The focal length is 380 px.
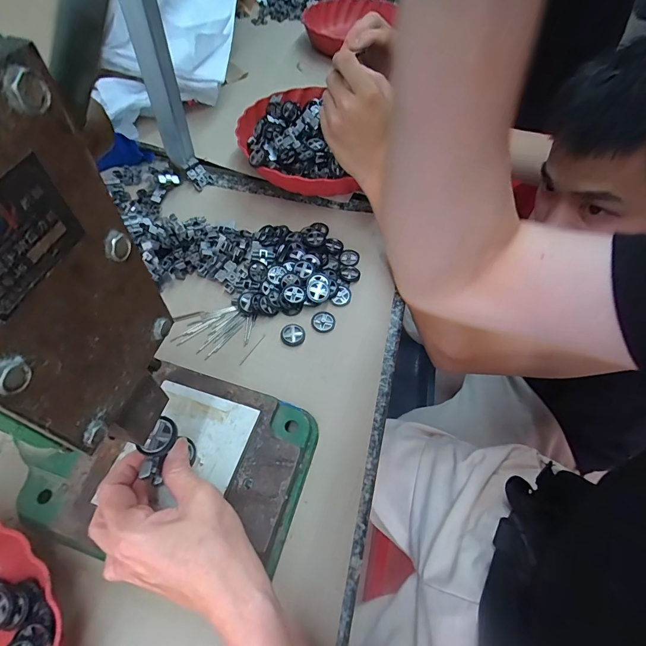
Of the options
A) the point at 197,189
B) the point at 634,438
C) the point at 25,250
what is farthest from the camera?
the point at 634,438

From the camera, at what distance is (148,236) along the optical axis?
0.463 m

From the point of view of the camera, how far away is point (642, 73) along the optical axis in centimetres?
34.9

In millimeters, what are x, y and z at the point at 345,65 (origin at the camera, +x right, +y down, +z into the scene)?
(23, -270, 396)

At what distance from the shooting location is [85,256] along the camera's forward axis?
0.134 metres

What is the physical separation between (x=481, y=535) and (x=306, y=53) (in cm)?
89.0

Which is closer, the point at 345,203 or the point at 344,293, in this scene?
the point at 344,293

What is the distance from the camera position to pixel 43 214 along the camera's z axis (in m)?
0.114

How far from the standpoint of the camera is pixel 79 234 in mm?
129

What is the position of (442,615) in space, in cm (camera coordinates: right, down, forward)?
(11.7, 28.8, 37.2)

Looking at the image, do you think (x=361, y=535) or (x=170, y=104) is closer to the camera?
(x=361, y=535)

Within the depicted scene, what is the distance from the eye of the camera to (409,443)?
542mm

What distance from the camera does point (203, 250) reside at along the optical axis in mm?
466

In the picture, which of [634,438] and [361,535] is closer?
[361,535]

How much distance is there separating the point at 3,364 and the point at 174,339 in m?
0.319

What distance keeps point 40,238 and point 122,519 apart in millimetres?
190

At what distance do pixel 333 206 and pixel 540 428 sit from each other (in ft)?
1.875

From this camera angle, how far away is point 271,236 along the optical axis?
0.500 meters

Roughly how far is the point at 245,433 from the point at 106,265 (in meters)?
0.209

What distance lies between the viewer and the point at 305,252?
0.479m

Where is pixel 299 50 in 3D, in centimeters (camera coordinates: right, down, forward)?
(-4.8, -55.5, 77.0)

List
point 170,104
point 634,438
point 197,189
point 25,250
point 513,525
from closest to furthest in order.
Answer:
point 25,250 < point 513,525 < point 170,104 < point 197,189 < point 634,438

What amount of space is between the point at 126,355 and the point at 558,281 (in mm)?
245
